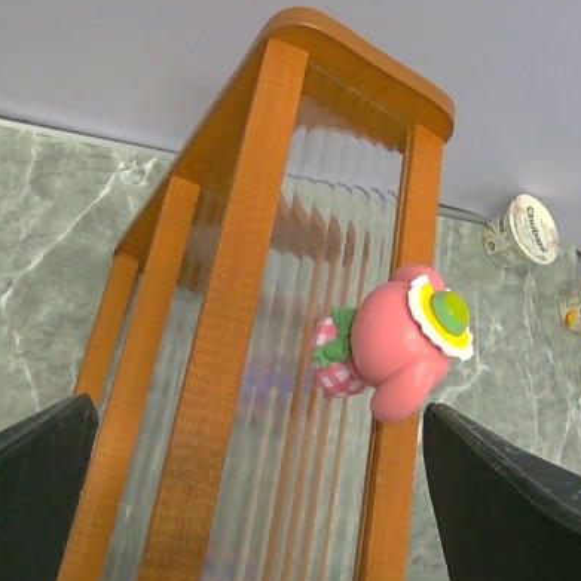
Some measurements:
From the image, the width of the pink toy at (394,345) is estimated at 39 mm.
The distance between the lens and the pink toy at (394,345) is 197 mm.
